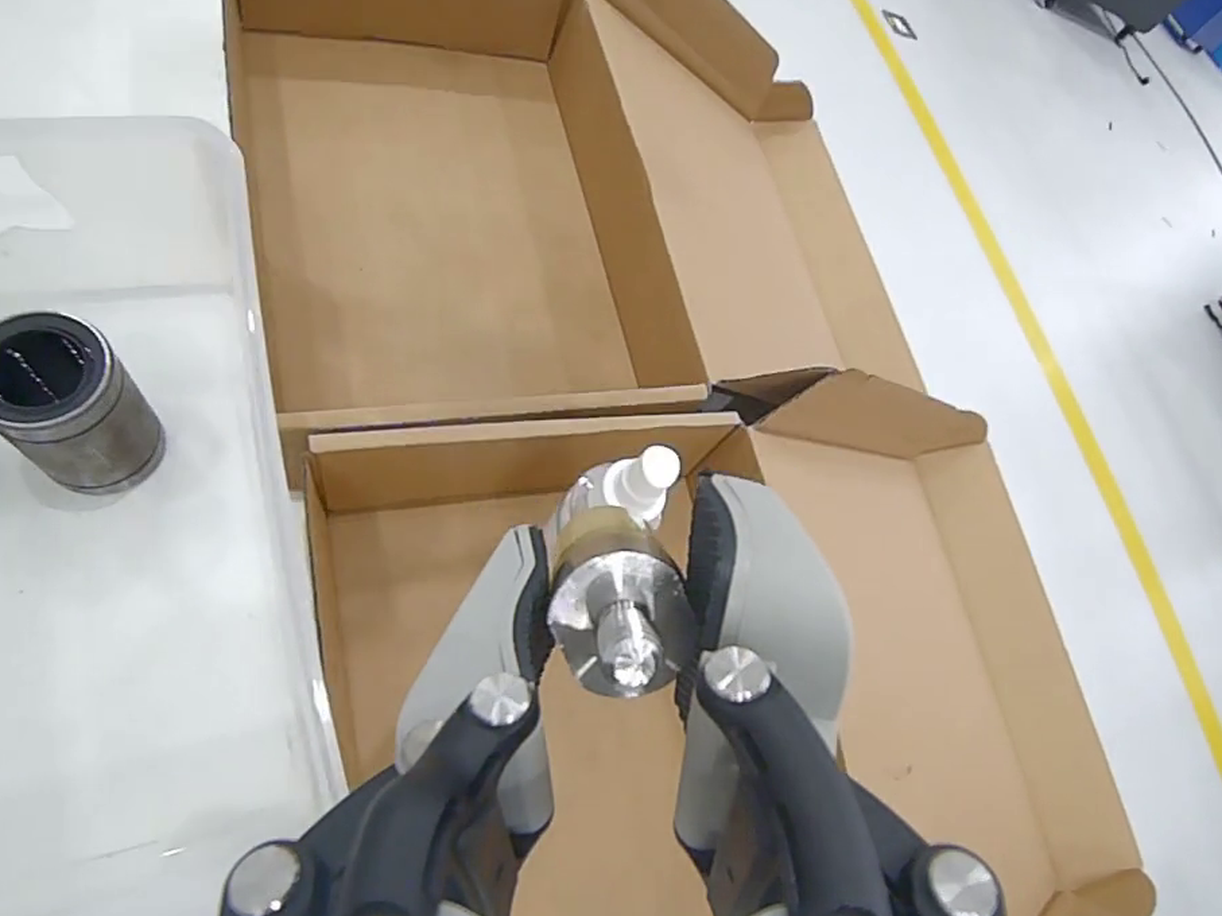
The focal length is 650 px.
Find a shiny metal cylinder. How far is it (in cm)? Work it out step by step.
Pixel: (33, 361)
Endpoints: (23, 453), (112, 350)
Span in the image = √((112 - 23)² + (453 - 350)²) = 136 px
True span ≈ 5.3 cm
Depth = focal length × true span / span in the image = 650 × 5.3 / 136 = 25.3 cm
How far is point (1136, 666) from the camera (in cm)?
147.4
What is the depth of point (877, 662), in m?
0.352
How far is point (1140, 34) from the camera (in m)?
3.246
